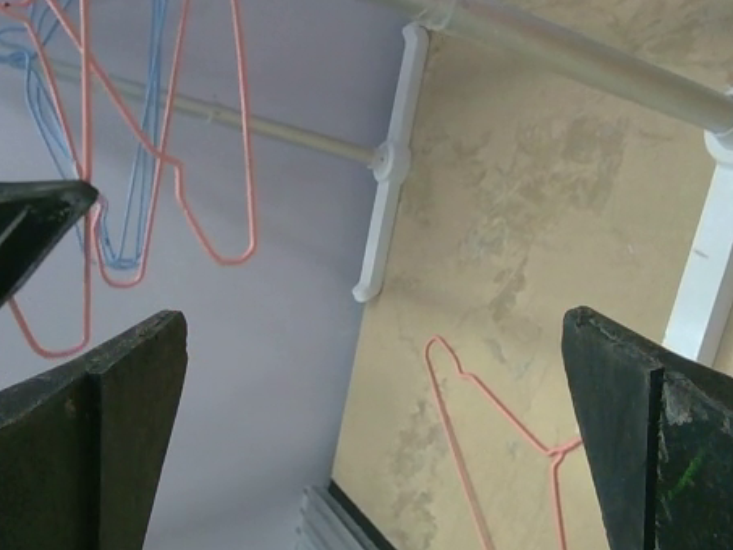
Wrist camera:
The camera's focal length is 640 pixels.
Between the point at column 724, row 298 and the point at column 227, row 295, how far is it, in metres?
They're about 0.604 m apart.

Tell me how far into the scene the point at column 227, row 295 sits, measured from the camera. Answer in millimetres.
The camera is 847 mm from the point at column 227, row 295.

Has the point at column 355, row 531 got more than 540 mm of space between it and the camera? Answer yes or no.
yes

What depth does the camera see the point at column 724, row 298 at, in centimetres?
The depth is 41.2 cm.

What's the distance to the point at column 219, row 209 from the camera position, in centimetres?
That's 82.5 cm.

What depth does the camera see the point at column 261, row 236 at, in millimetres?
853 mm.

